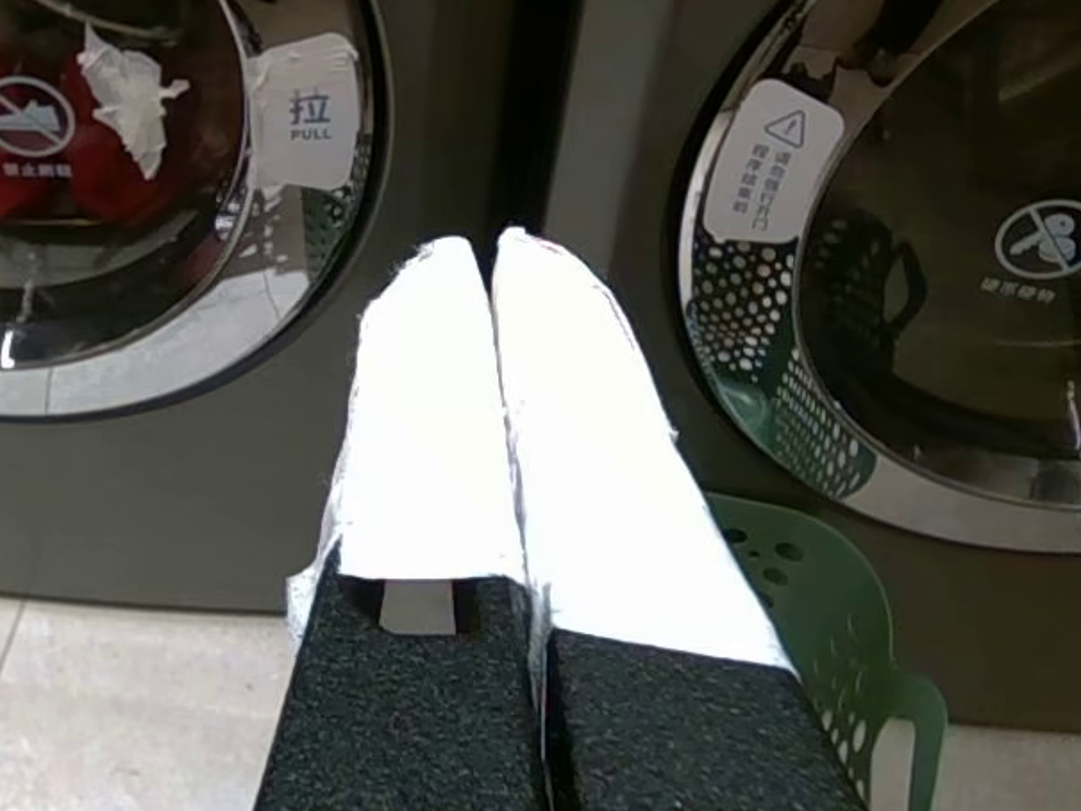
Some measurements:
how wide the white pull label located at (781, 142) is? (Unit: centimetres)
5.4cm.

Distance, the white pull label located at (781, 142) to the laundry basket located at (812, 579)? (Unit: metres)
0.372m.

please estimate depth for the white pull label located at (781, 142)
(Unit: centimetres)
57.9cm.

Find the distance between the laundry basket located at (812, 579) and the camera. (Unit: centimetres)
81.0cm.

